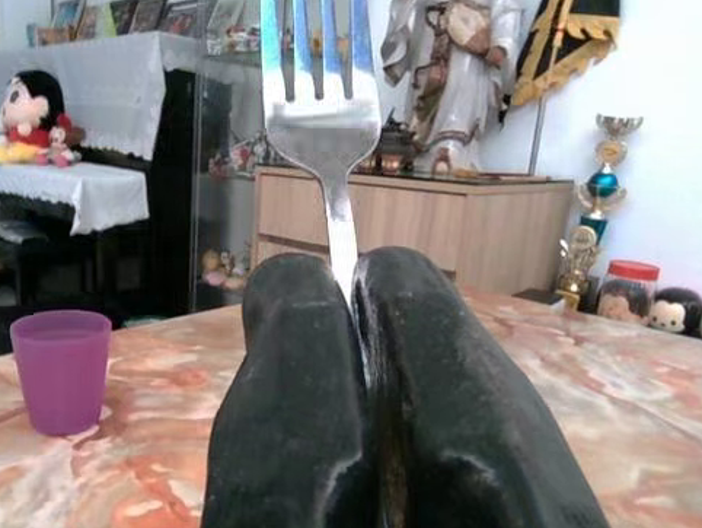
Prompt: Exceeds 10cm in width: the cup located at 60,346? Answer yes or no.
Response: No.

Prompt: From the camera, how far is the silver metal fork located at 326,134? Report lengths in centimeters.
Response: Maybe 11.6cm.

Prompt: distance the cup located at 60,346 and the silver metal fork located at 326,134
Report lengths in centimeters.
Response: They're about 36.3cm apart.

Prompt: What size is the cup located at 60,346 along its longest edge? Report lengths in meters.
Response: About 0.099m.

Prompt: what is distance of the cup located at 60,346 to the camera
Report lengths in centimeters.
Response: It's roughly 43.1cm from the lens.

